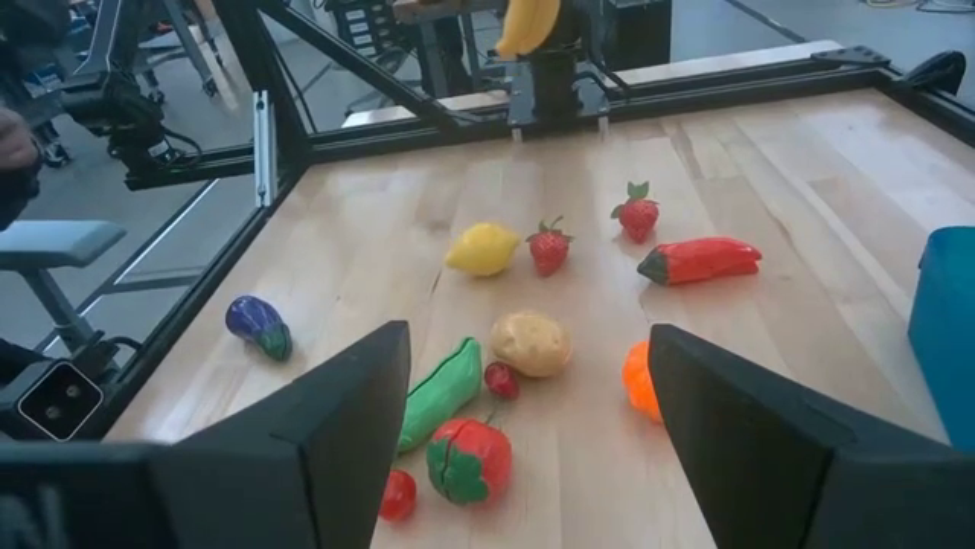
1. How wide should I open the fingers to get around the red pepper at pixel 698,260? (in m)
0.029 m
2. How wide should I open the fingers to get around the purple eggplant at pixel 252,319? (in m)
0.030 m
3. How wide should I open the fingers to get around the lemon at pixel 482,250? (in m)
0.046 m
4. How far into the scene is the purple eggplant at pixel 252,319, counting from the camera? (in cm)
38.7 cm
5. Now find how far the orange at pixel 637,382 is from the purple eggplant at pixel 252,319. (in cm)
29.3 cm
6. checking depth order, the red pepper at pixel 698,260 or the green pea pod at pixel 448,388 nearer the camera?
the green pea pod
